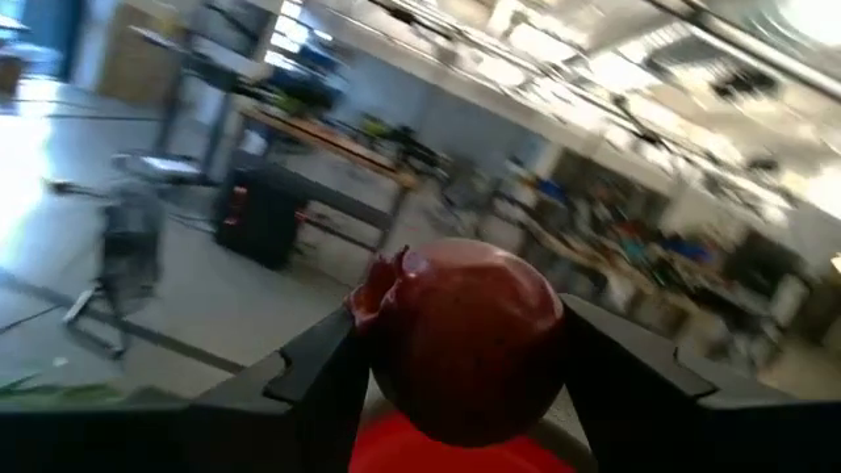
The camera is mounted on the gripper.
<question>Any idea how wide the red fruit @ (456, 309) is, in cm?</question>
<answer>about 4.3 cm</answer>
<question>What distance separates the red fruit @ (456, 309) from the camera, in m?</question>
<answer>about 0.086 m</answer>
